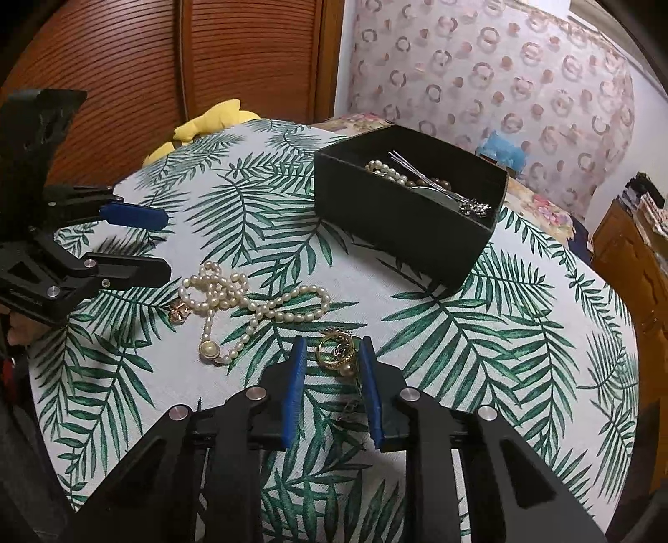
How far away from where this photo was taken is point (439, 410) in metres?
0.068

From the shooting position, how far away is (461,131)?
60.33 inches

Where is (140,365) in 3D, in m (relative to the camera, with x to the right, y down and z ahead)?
(-0.117, 0.051, 0.118)

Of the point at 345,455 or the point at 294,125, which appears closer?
the point at 345,455

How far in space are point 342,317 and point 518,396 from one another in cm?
12.4

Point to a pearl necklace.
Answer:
[250,302]

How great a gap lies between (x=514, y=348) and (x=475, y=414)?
0.105 meters

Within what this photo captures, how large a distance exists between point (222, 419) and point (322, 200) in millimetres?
164

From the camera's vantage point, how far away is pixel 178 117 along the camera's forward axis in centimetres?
68.3

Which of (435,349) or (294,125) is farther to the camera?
(294,125)

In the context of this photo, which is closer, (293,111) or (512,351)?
(512,351)

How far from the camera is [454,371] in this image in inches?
5.05

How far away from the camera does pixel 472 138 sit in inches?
59.61

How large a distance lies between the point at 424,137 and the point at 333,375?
22.9 centimetres

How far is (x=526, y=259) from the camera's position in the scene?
192 millimetres

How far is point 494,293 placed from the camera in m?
0.164

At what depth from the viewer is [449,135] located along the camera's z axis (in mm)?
1612

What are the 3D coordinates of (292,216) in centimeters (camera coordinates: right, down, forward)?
(-3.3, -5.4, 20.6)
